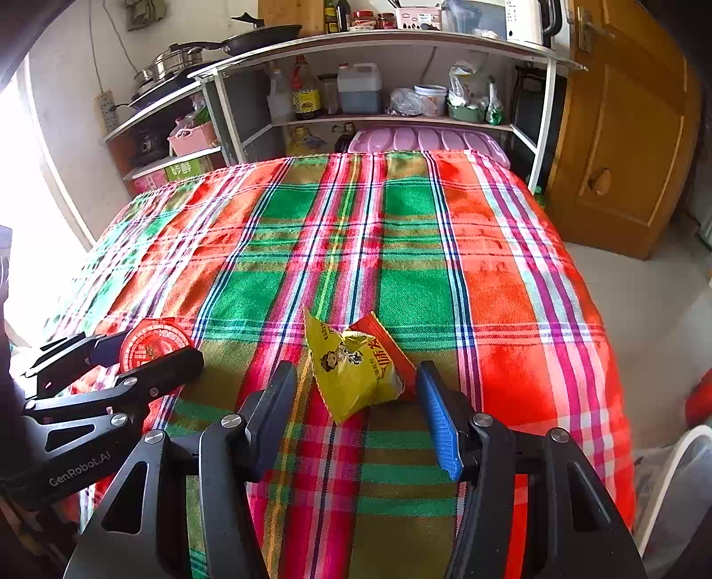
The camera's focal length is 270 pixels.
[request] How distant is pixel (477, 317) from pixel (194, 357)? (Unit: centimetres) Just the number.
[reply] 15.8
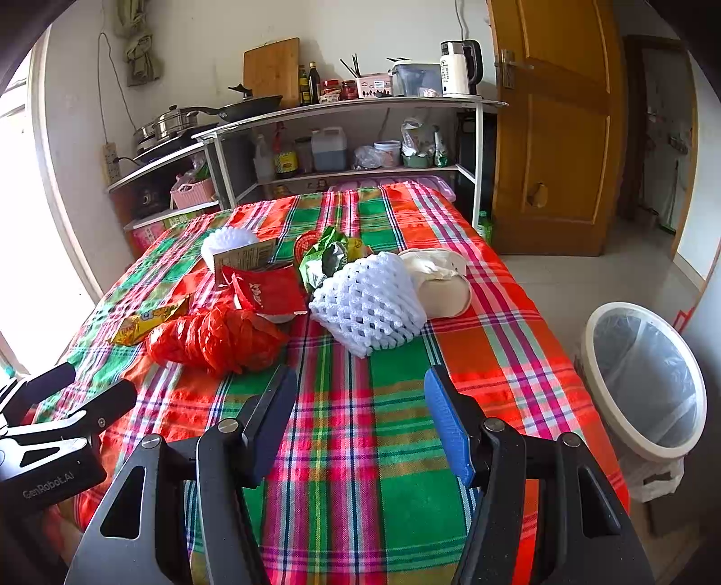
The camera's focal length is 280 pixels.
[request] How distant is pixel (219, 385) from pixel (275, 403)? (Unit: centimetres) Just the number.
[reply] 13.2
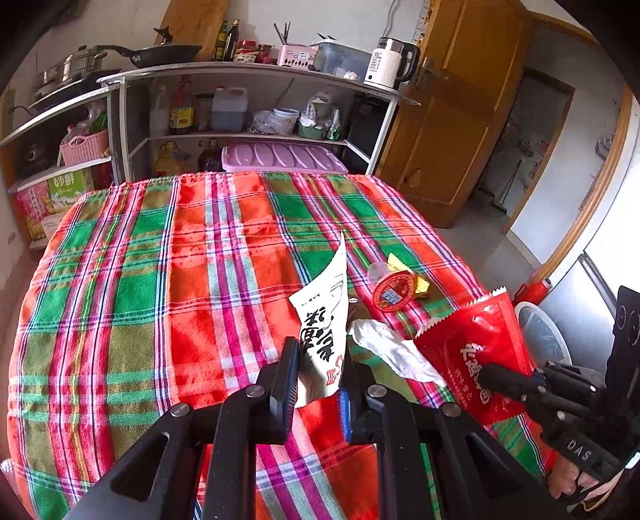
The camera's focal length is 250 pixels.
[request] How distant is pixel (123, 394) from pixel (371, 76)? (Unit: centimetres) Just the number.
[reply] 106.3
